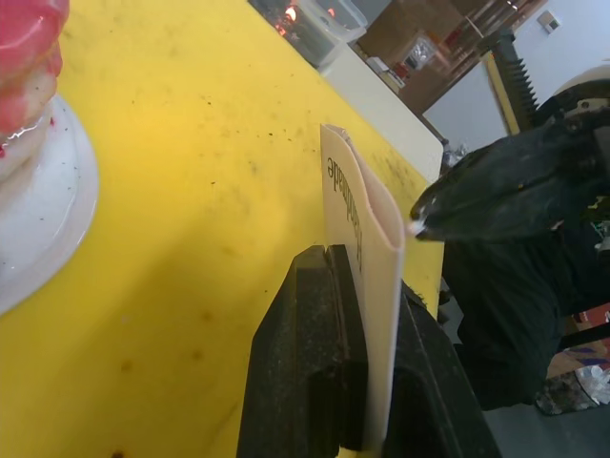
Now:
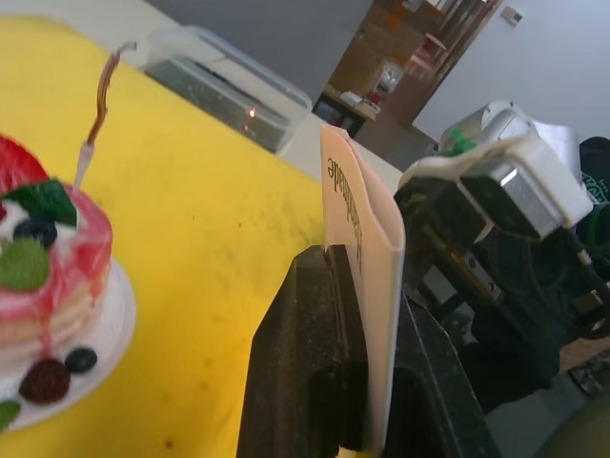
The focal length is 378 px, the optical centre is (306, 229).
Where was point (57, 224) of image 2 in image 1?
out of view
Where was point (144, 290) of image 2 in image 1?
[119, 178]
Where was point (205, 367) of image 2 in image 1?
[204, 323]
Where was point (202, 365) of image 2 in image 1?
[200, 319]
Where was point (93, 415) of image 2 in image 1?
out of view
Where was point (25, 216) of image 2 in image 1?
out of view
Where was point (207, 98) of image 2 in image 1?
out of view
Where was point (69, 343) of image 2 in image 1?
out of view
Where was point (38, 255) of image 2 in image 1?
out of view
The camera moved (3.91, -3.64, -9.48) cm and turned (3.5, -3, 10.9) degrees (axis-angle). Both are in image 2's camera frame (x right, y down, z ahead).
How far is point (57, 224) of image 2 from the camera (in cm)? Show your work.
Match in image 1: out of view, so can't triangulate
Depth ≈ 15.8 cm
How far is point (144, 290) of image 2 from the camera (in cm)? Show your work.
Match in image 1: (119, 178)
Lens distortion: small
Corrected for the turn = (119, 178) rotated by (-3.5, 3, -10.9) degrees = (140, 236)
Shift in y = 236 - 290 = -54 px
Pixels from centre = 236 - 229 = 7 px
Depth = (focal length · move down - pixels from centre · move ahead) / shift = (378 · (-3.64) - 7 · (-9.48)) / (-54) = (-1375.92 - (-66.36)) / (-54) = -1309.56 / (-54) = 24.3 cm
